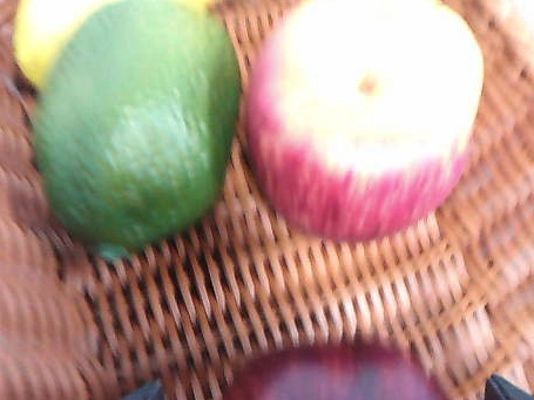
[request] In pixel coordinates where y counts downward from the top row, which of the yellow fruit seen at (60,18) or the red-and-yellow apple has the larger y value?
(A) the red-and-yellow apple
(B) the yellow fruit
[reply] (A)
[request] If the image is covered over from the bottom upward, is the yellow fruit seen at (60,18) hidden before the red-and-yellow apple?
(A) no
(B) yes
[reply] (A)
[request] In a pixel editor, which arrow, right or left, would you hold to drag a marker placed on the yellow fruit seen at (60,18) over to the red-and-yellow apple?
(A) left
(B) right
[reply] (B)
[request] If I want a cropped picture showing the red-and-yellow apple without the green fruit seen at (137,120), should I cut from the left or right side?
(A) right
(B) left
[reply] (B)
